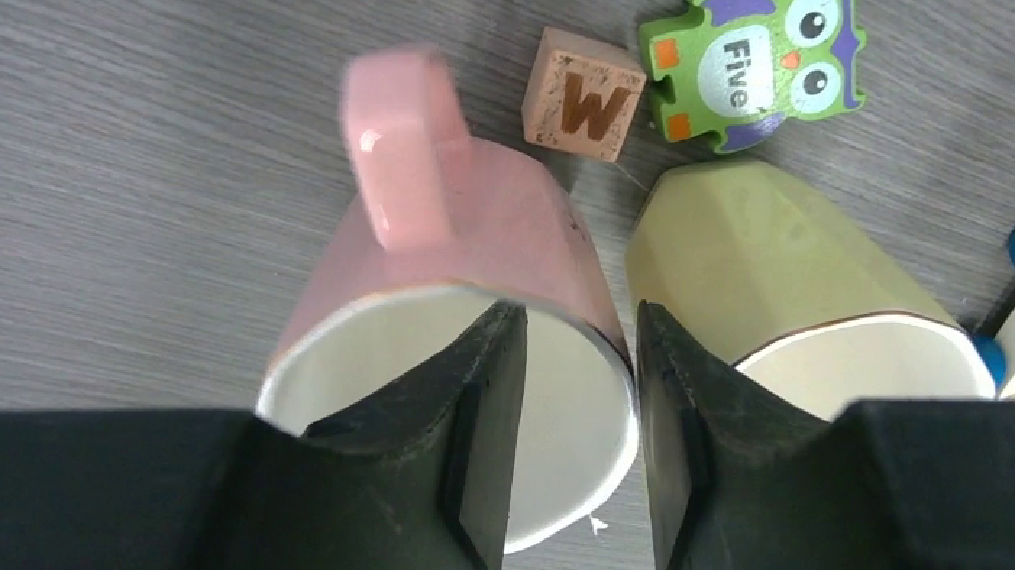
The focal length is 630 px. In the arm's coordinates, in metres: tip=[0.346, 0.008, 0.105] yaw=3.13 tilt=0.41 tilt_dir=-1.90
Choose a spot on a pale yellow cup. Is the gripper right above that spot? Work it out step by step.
Pale yellow cup: pixel (753, 258)
Going straight down, the gripper lands at: (578, 311)
Offset right in the image: about 0.044 m
Offset up in the image: about 0.009 m
Image right, in the arm's axes = (cos(yaw), sin(yaw)) = (cos(3.13), sin(3.13)) = (-1.000, 0.012)
Image up, in the arm's axes = (-sin(yaw), cos(yaw)) = (-0.012, -1.000)
Move = offset right * image right + offset up * image up = 0.044 * (-1.000, 0.012) + 0.009 * (-0.012, -1.000) = (-0.044, -0.008) m
Target = tip + move = (0.346, 0.008) + (-0.044, -0.008) = (0.302, 0.000) m
Distance to move = sqrt((-0.044)^2 + (-0.008)^2) = 0.045 m
Lined up (within 0.02 m)? 0.045 >= 0.02, so no
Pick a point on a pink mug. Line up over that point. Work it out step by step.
Pink mug: pixel (464, 236)
Going straight down, the gripper lands at: (578, 311)
Offset right in the image: about -0.024 m
Offset up in the image: about 0.025 m
Image right, in the arm's axes = (cos(yaw), sin(yaw)) = (cos(3.13), sin(3.13)) = (-1.000, 0.012)
Image up, in the arm's axes = (-sin(yaw), cos(yaw)) = (-0.012, -1.000)
Move = offset right * image right + offset up * image up = -0.024 * (-1.000, 0.012) + 0.025 * (-0.012, -1.000) = (0.024, -0.025) m
Target = tip + move = (0.346, 0.008) + (0.024, -0.025) = (0.370, -0.017) m
Distance to move = sqrt(0.024^2 + (-0.025)^2) = 0.035 m
Already lined up (within 0.02 m)? 0.035 >= 0.02, so no
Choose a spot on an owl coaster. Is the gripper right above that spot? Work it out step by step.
Owl coaster: pixel (749, 60)
Going straight down, the gripper lands at: (578, 311)
Offset right in the image: about 0.063 m
Offset up in the image: about 0.043 m
Image right, in the arm's axes = (cos(yaw), sin(yaw)) = (cos(3.13), sin(3.13)) = (-1.000, 0.012)
Image up, in the arm's axes = (-sin(yaw), cos(yaw)) = (-0.012, -1.000)
Move = offset right * image right + offset up * image up = 0.063 * (-1.000, 0.012) + 0.043 * (-0.012, -1.000) = (-0.064, -0.042) m
Target = tip + move = (0.346, 0.008) + (-0.064, -0.042) = (0.282, -0.034) m
Distance to move = sqrt((-0.064)^2 + (-0.042)^2) = 0.077 m
Lined up (within 0.02 m)? 0.077 >= 0.02, so no
